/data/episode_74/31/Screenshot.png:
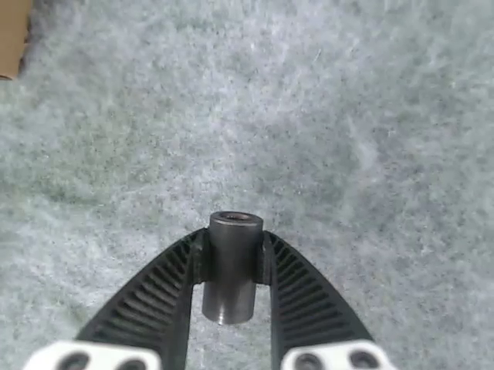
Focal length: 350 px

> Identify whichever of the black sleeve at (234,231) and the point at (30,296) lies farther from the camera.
point at (30,296)
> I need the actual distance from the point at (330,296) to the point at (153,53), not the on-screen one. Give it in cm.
12
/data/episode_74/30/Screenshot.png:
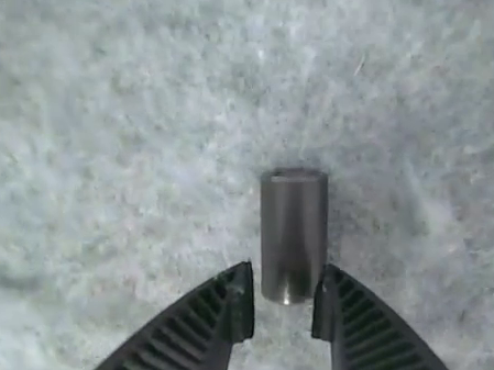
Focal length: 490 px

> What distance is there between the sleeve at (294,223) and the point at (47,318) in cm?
8
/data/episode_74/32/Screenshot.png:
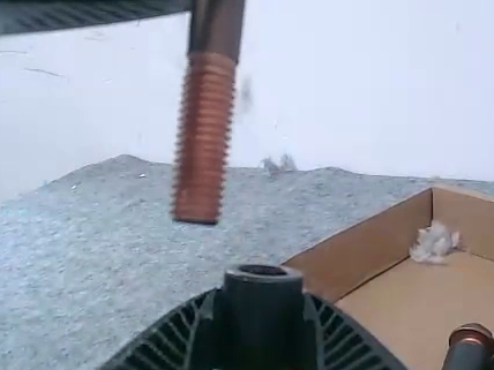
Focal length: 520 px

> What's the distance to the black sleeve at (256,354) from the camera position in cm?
12
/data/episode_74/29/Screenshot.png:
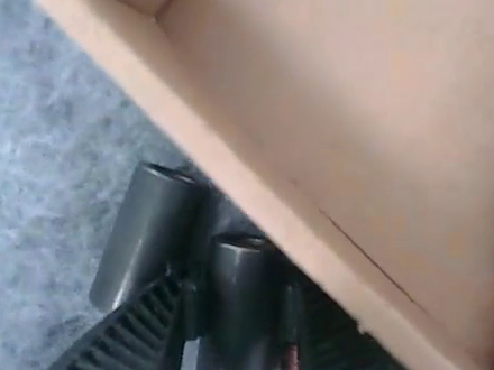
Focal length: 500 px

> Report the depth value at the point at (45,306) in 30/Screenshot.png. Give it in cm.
15
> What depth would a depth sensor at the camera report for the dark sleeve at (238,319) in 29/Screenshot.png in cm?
11
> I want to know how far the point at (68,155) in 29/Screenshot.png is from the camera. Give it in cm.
12
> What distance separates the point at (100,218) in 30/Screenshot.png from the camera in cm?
15
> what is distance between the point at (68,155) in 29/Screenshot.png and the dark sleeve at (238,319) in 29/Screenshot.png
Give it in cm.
6
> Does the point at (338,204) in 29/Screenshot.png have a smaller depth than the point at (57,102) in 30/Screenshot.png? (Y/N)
Y
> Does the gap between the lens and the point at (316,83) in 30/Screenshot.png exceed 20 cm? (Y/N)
N
